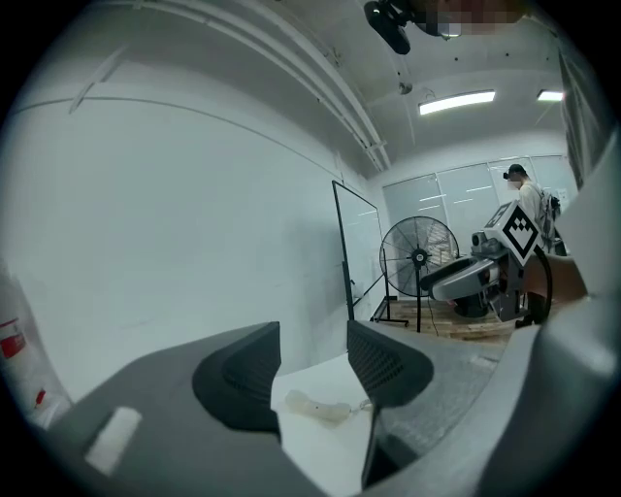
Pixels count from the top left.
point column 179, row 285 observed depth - 475 mm.
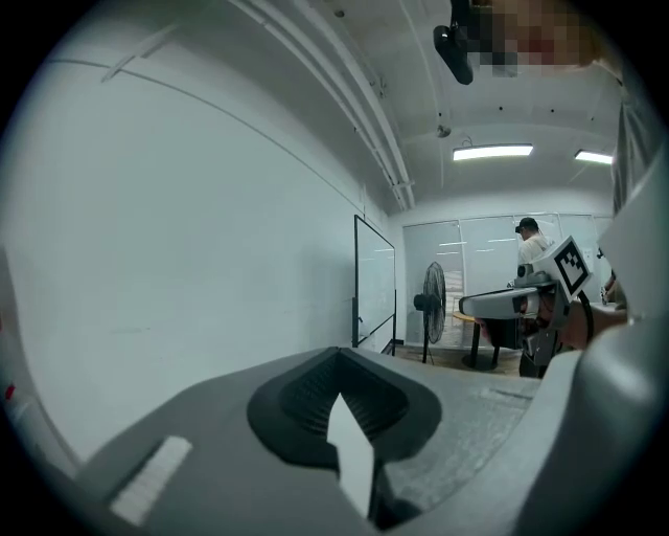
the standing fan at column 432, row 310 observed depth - 1322 mm.
